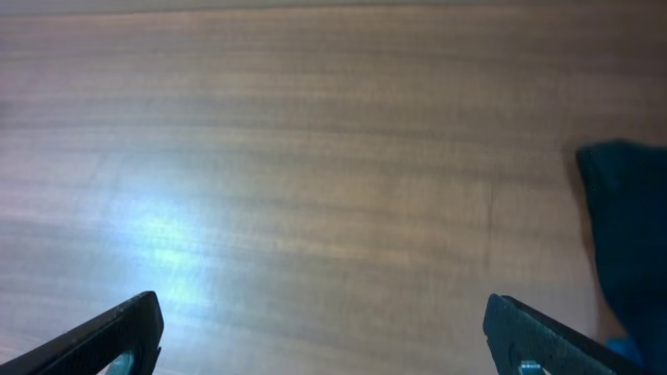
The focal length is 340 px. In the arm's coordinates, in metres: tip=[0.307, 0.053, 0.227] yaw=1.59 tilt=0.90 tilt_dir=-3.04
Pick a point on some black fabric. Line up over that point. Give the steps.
Black fabric: at (621, 166)
Where the gripper would land: (358, 342)
Error right in the image ≈ 0.256 m
Error up in the image ≈ 0.151 m
Image right, in the arm's axes = (cos(yaw), sin(yaw)) = (cos(1.59), sin(1.59)) = (-0.019, 1.000)
Image up, in the arm's axes = (-sin(yaw), cos(yaw)) = (-1.000, -0.019)
Move = error right · image right + error up · image up = 0.256 · (-0.019, 1.000) + 0.151 · (-1.000, -0.019) = (-0.156, 0.253) m
New position = tip + move = (0.307, 0.053) + (-0.156, 0.253) = (0.151, 0.306) m
Distance to move = √((-0.156)² + 0.253²) = 0.297 m
Lined up already (within 0.02 m)? 0.297 ≥ 0.02, so no
